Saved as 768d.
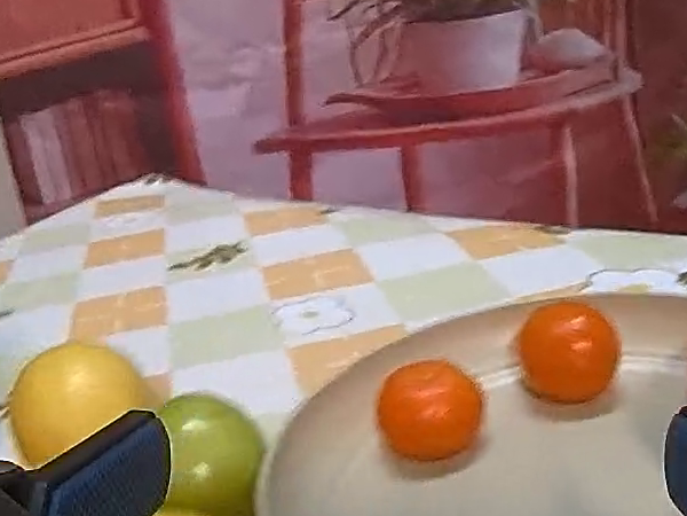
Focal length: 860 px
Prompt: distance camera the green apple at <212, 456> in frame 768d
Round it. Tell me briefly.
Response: 10in.

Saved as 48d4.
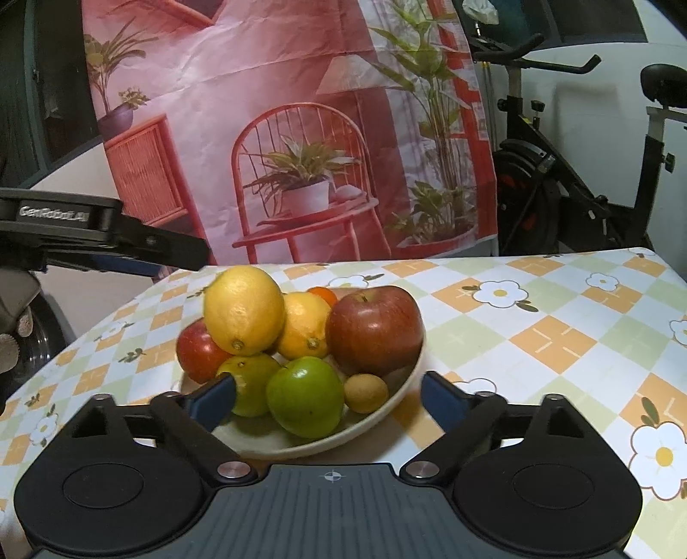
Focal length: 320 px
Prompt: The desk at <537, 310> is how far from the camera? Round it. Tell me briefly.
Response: Approximately 9in.

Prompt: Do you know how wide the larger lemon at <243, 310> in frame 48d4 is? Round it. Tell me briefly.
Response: About 2in across.

